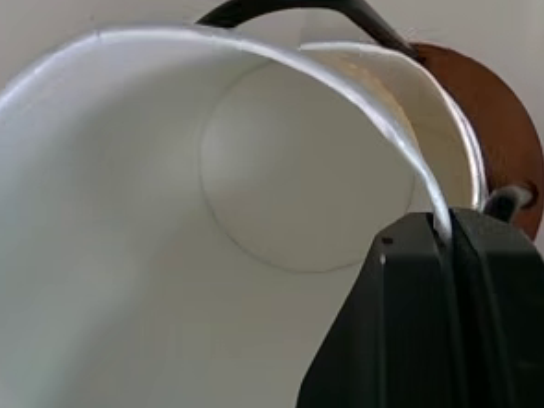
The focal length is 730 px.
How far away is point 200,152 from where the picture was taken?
17.7 centimetres

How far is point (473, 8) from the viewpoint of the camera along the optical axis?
0.264 m

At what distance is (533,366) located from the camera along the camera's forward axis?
62 millimetres

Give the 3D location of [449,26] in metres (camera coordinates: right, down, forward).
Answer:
(0.068, -0.068, 0.268)

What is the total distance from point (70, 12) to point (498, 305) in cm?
29.9

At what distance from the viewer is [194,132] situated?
0.567 feet

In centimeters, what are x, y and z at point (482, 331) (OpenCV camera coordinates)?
(2.0, 1.2, 6.6)

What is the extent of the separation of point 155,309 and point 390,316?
0.089 meters

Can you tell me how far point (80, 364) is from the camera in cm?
12.6

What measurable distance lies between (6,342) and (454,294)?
0.075 meters

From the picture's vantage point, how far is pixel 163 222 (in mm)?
165

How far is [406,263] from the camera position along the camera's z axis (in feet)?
0.248

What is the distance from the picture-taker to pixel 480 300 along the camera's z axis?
0.227 feet

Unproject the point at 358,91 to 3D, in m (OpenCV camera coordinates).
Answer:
(0.012, -0.015, 0.094)

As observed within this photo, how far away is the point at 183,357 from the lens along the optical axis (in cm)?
14.3

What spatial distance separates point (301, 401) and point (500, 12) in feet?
0.754
